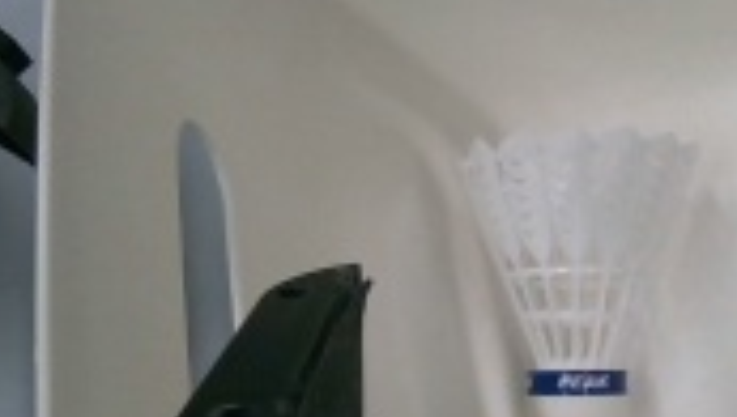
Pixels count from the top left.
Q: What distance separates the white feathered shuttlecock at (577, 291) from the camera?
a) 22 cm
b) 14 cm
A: a
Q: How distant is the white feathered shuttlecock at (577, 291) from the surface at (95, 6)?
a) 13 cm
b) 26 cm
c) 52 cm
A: a
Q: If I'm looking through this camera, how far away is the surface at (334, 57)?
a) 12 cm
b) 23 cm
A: b
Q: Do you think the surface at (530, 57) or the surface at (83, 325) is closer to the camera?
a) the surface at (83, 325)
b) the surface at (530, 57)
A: a
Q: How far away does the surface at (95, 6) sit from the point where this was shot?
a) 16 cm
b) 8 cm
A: a
